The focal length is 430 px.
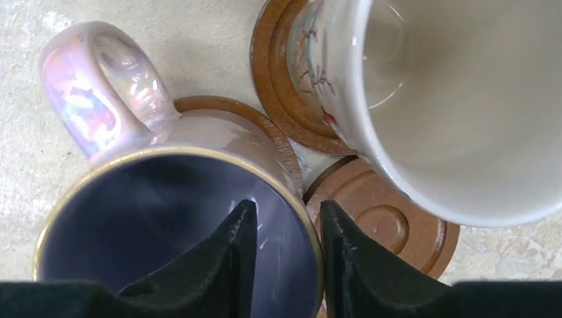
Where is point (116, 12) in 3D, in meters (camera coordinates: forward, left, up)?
(0.221, 0.085, 0.076)

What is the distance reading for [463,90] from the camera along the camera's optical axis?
0.615ft

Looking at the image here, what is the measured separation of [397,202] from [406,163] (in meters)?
0.122

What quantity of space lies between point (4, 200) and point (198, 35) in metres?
0.140

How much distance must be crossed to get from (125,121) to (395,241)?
199 millimetres

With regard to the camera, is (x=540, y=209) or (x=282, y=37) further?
(x=282, y=37)

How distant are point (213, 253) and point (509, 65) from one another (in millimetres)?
137

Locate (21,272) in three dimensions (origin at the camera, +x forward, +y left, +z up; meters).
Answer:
(0.247, 0.150, -0.066)

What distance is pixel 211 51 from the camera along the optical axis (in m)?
0.233

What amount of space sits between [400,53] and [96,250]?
0.180 meters

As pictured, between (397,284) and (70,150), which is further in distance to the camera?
(70,150)

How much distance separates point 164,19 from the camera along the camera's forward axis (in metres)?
0.226

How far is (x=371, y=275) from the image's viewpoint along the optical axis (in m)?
0.080

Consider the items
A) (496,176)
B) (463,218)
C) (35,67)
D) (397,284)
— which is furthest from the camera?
(35,67)

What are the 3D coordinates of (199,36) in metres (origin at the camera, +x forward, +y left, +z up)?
(0.231, 0.044, 0.066)

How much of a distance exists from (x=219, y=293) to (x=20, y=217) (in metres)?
0.208

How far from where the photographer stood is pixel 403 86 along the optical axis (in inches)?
9.25

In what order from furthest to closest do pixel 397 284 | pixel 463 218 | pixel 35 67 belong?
pixel 35 67
pixel 463 218
pixel 397 284

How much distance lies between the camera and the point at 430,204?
11.0 cm

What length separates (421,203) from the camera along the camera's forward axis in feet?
0.358

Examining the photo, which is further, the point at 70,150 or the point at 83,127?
the point at 70,150

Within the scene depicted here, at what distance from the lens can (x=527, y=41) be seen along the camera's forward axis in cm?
15.3

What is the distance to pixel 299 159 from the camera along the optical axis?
0.256 m
